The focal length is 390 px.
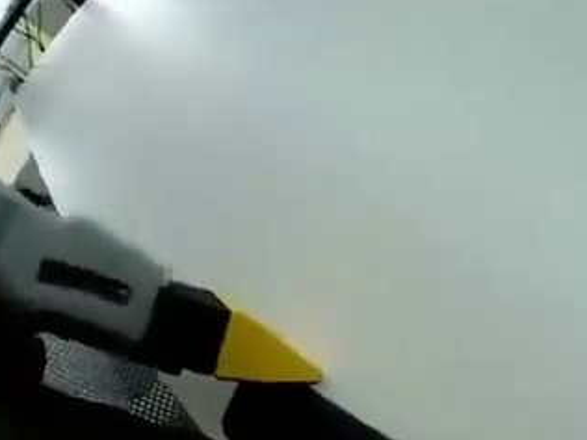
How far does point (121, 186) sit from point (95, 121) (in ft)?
0.362

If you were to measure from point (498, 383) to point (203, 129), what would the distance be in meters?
0.204

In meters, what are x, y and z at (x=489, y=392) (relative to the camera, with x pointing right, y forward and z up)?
(0.067, 0.113, -0.058)

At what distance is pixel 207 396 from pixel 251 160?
0.116 m

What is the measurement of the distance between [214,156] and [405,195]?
11.0 centimetres

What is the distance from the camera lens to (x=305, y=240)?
16.8 cm

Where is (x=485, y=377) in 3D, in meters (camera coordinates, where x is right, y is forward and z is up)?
(0.066, 0.115, -0.053)

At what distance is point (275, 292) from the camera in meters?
0.165

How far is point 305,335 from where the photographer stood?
5.98 inches

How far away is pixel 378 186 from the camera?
0.162 metres

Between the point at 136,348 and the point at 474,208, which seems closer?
the point at 136,348

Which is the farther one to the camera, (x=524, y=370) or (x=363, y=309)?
(x=363, y=309)

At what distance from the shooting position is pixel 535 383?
0.106 m

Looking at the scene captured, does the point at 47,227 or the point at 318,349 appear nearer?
the point at 47,227

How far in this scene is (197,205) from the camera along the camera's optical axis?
0.207m

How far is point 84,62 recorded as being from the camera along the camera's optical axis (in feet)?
1.335

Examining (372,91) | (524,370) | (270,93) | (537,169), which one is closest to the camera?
(524,370)

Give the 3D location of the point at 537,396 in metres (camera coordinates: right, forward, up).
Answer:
(0.083, 0.104, -0.057)

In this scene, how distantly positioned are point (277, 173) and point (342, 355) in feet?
0.300

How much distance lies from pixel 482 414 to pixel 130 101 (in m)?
0.315

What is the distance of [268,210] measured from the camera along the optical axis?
18.3 cm

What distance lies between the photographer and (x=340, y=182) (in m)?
0.171

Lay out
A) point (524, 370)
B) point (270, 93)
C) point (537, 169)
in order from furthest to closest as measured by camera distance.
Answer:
1. point (270, 93)
2. point (537, 169)
3. point (524, 370)
